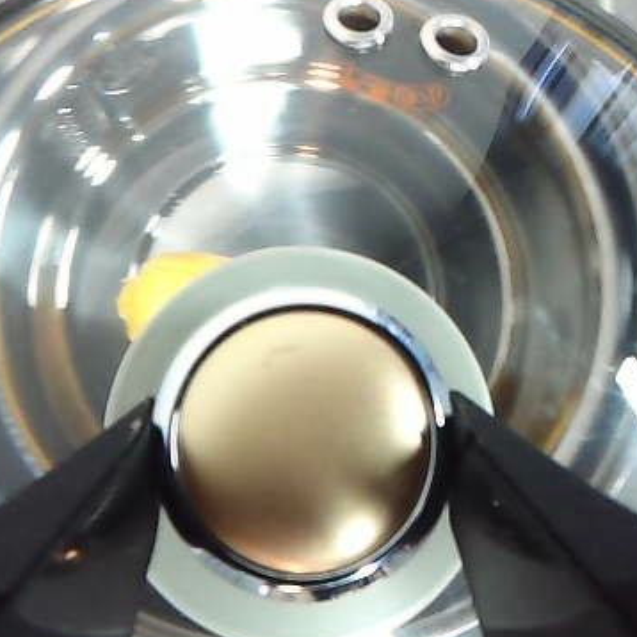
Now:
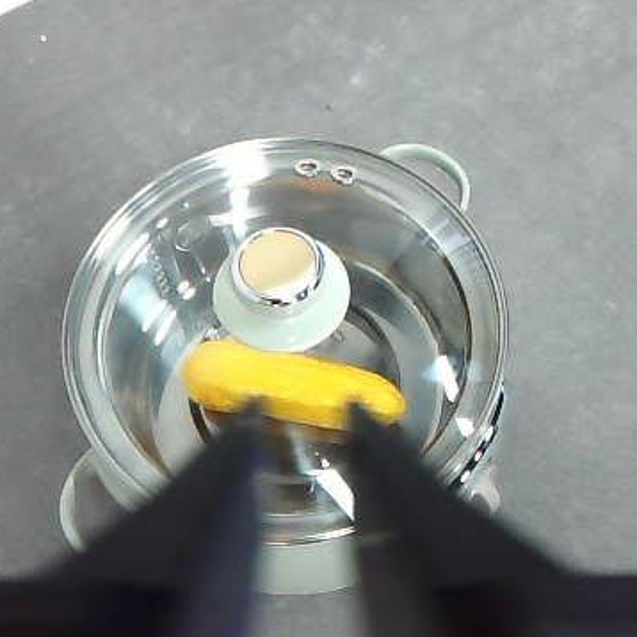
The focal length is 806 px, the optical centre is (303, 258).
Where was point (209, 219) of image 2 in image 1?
[156, 42]
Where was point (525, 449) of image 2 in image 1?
hidden
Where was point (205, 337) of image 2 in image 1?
[148, 234]
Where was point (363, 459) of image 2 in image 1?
on the gripper
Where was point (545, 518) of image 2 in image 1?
hidden
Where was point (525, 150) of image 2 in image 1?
out of view
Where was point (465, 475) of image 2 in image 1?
hidden
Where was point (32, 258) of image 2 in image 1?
out of view
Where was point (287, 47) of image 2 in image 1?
out of view
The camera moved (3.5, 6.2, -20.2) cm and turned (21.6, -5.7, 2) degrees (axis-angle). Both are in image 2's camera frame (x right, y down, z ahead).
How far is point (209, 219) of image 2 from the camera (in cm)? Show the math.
Match in image 1: (156, 42)
Lens distortion: small
Corrected for the turn = (156, 42) rotated by (-21.6, 5.7, -2) degrees = (239, 356)
Shift in y = 356 − 219 = 137 px
Pixels from centre = 356 − 258 = 98 px
Depth = (focal length × move down − pixels from centre × move ahead) / shift = (806 × 6.2 − 98 × (-20.2)) / 137 = (4997.2 − (-1979.6)) / 137 = 6976.8 / 137 = 50.9 cm
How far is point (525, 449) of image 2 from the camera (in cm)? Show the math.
Match in image 1: hidden, so can't triangulate
Depth by eye ≈ 53.8 cm
